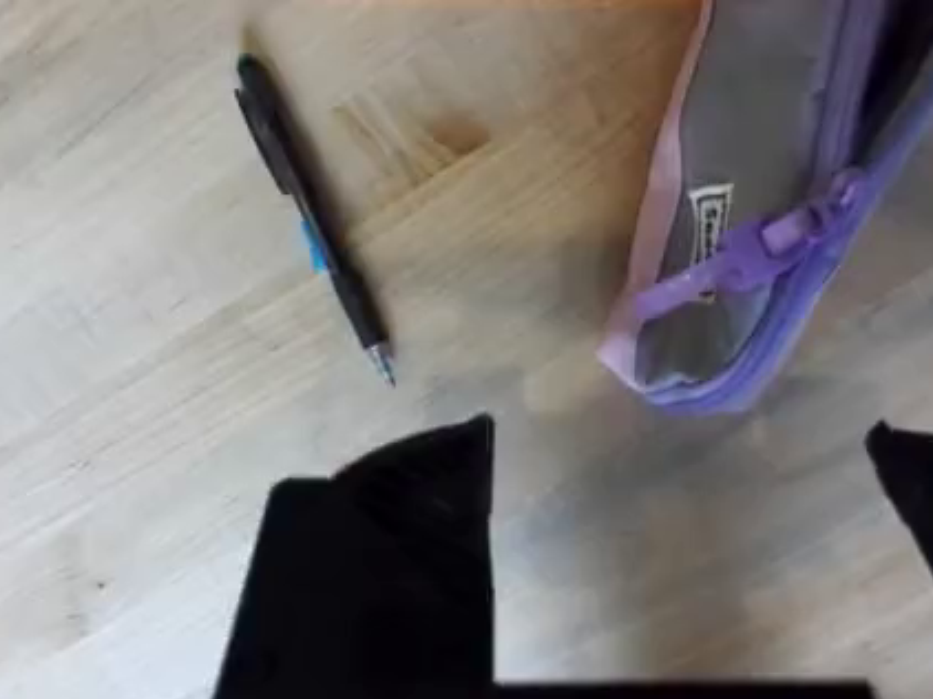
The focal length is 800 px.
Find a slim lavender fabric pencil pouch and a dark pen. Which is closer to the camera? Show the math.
Slim lavender fabric pencil pouch: at (821, 78), depth ≈ 23.6 cm
Dark pen: at (261, 100), depth ≈ 33.1 cm
Comparison: 23.6 < 33.1
Answer: slim lavender fabric pencil pouch
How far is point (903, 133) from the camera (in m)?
0.231
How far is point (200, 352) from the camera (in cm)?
35.1
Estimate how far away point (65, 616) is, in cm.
36.7
